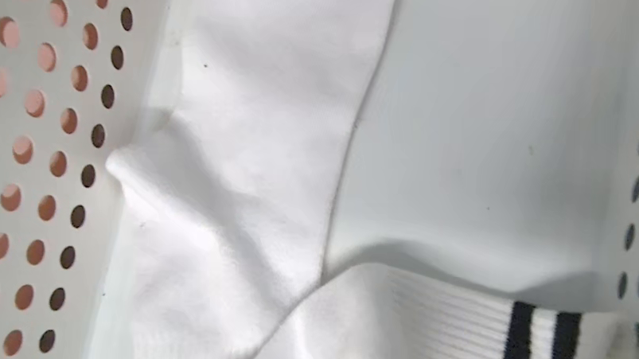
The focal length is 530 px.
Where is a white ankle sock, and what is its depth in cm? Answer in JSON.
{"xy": [228, 179], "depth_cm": 21.4}
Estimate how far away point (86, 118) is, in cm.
19.9
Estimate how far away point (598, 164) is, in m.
0.196
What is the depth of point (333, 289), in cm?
20.0
